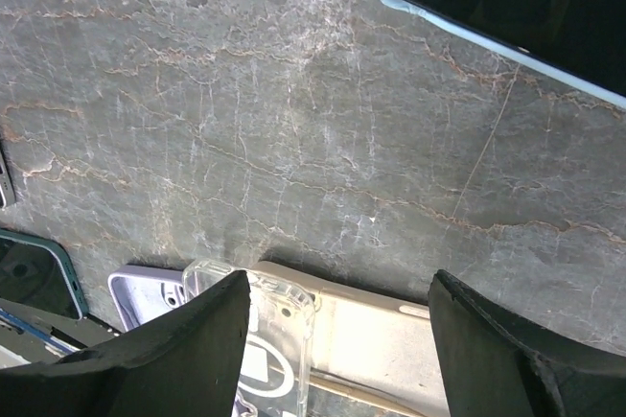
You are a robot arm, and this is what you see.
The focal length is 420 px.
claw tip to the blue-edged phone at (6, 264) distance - 12.3 in
